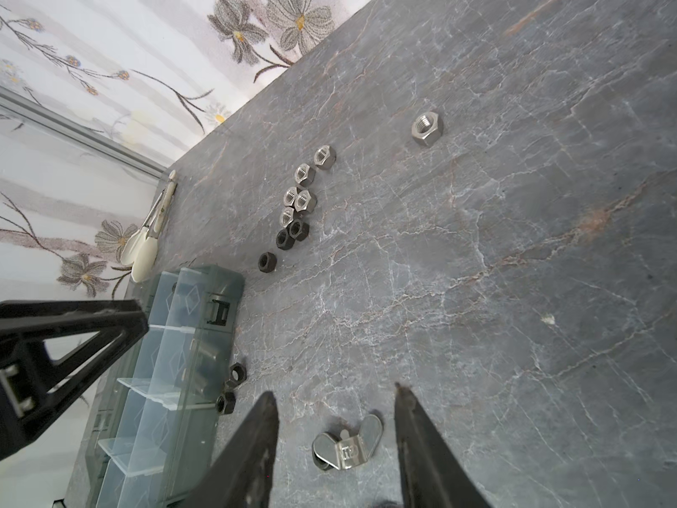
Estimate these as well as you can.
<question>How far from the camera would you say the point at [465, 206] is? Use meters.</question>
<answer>0.218 meters</answer>
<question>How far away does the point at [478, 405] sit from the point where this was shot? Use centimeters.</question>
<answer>18.0 centimeters</answer>
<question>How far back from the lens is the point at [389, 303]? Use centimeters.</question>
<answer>23.6 centimeters</answer>
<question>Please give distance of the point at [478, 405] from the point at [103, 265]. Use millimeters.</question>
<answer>848 millimeters</answer>
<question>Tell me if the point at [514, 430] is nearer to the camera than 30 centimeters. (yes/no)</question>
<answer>yes</answer>
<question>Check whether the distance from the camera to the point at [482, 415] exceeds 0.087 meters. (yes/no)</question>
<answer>yes</answer>
